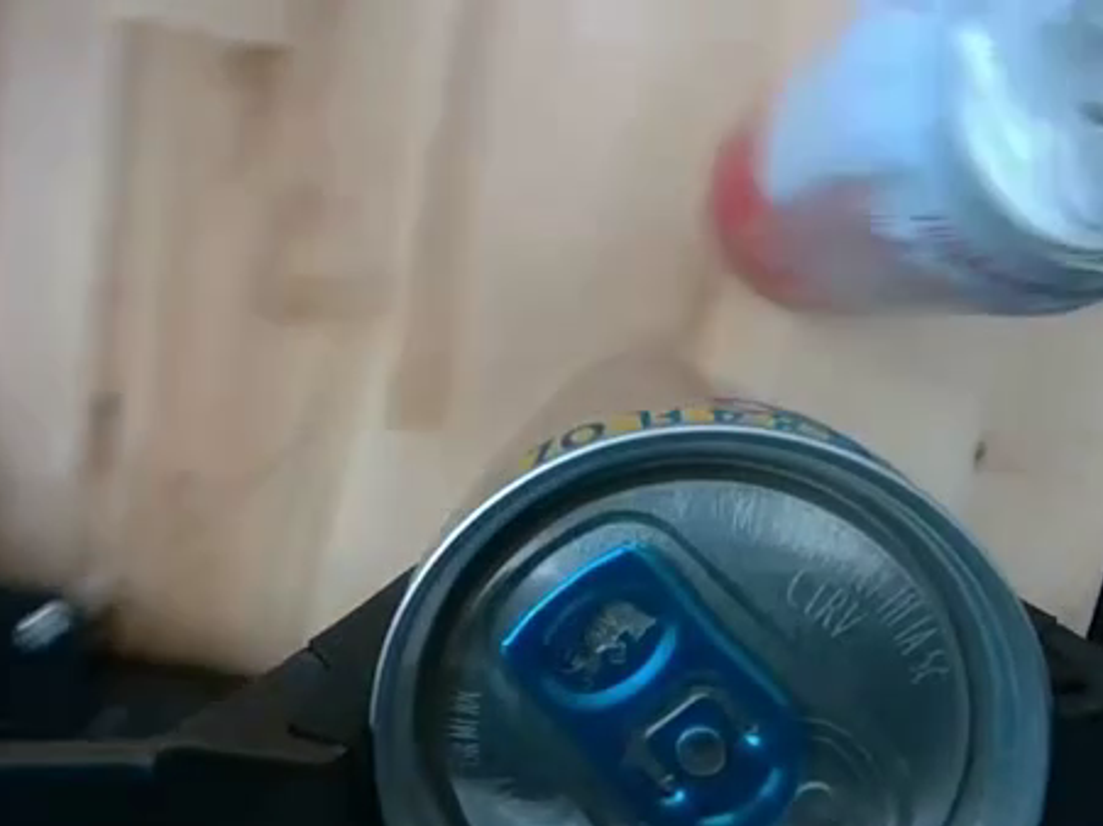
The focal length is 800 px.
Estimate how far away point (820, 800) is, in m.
0.063
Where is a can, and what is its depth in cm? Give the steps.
Position in the image: (712, 680)
Opposite edges: (387, 639), (1035, 639)
Size in pixels = 1035 − 387 = 648 px
True size ≈ 5.2 cm
Distance = focal length × true size ÷ size in pixels = 800 × 5.2 ÷ 648 = 6.4 cm
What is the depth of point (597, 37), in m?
0.216
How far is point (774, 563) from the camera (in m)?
0.064
